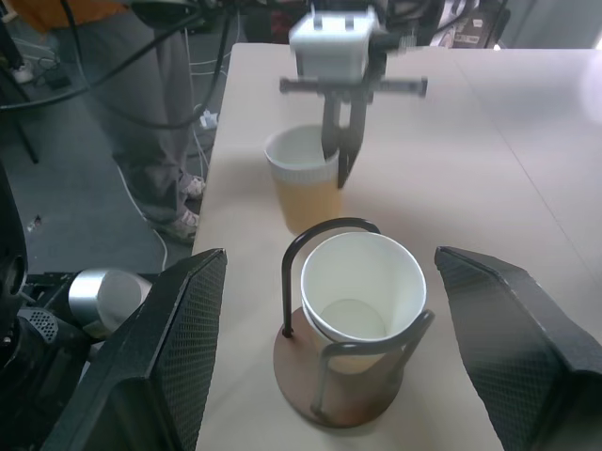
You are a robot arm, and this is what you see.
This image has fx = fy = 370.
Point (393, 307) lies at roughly 25.8 cm from the camera.
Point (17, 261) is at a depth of 29.3 cm.
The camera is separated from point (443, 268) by 10.0 cm.
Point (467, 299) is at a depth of 8.5 cm.
